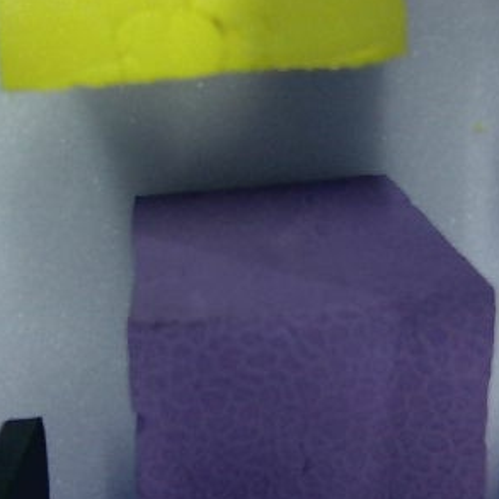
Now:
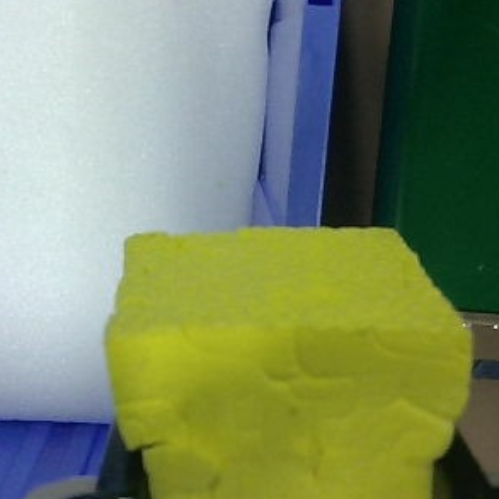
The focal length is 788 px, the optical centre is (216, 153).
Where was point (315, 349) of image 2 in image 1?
moved
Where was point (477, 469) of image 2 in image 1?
on the gripper
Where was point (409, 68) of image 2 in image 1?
out of view
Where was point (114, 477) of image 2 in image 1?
on the gripper
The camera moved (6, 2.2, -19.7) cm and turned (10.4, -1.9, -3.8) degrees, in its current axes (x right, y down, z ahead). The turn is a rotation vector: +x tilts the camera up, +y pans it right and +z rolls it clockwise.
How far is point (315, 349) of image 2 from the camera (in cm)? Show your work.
Same point in image 1: it moved, so can't triangulate
Estimated depth ~ 12.1 cm
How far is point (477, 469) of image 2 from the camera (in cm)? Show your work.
Same point in image 1: it moves with the camera, so can't triangulate
Estimated depth ~ 12.5 cm
